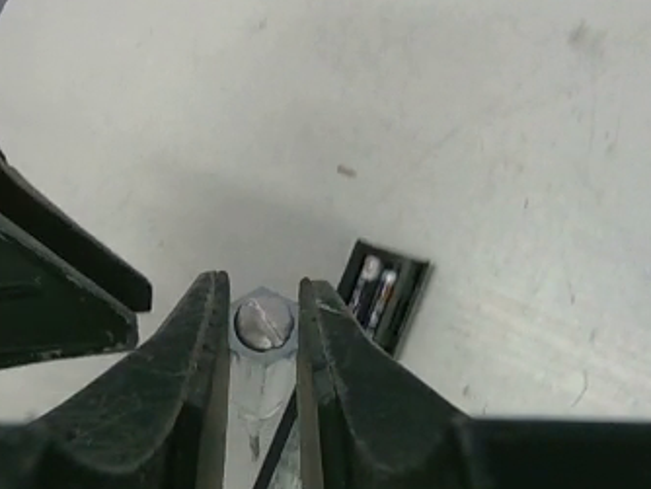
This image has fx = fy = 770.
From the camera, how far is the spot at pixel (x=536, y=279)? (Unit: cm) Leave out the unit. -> 33.0
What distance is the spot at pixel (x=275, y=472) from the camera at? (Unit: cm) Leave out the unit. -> 34.9
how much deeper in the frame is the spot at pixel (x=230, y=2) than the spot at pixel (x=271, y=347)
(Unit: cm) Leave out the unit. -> 34.1
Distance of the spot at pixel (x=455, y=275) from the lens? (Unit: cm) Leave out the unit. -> 35.0
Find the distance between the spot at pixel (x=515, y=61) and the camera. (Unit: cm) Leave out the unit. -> 36.6
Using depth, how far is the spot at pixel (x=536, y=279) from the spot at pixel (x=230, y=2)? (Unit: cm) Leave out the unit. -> 26.8
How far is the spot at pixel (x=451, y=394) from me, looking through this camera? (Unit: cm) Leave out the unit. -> 33.5
